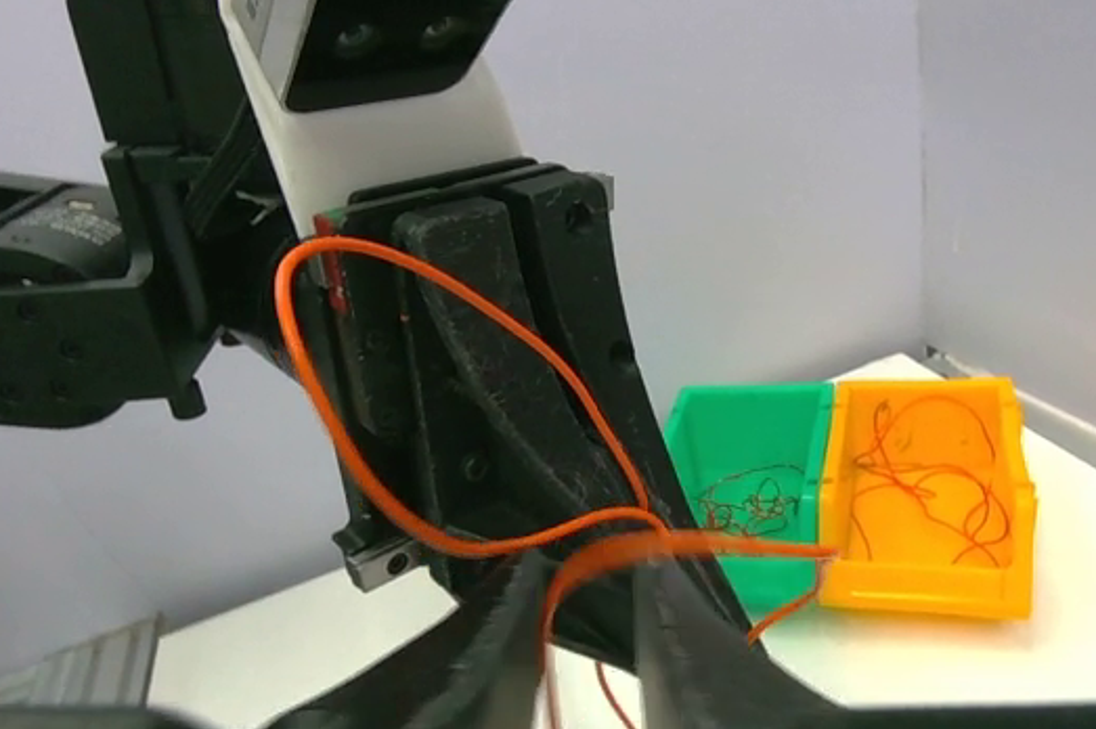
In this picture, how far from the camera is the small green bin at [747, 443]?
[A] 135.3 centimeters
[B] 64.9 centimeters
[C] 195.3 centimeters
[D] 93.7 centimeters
B
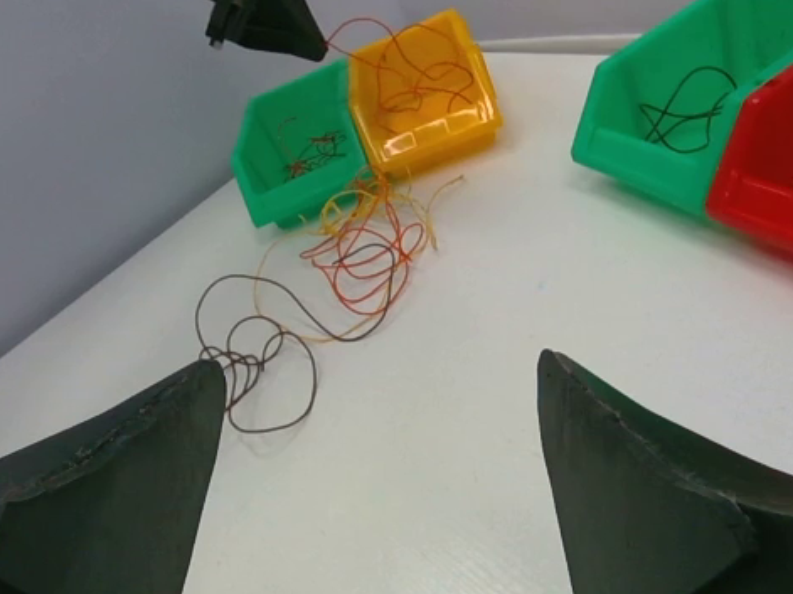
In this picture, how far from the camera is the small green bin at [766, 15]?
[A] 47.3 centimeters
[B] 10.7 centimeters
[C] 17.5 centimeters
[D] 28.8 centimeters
A
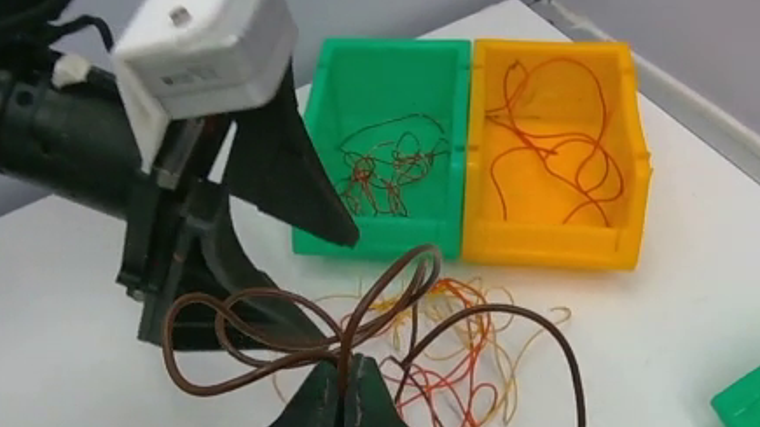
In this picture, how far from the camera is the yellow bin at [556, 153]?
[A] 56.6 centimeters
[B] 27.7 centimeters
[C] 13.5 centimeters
A
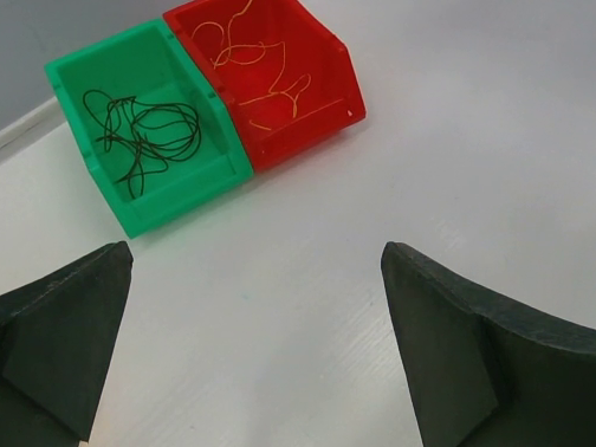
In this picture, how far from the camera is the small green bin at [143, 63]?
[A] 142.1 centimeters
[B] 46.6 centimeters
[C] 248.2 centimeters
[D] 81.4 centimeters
B
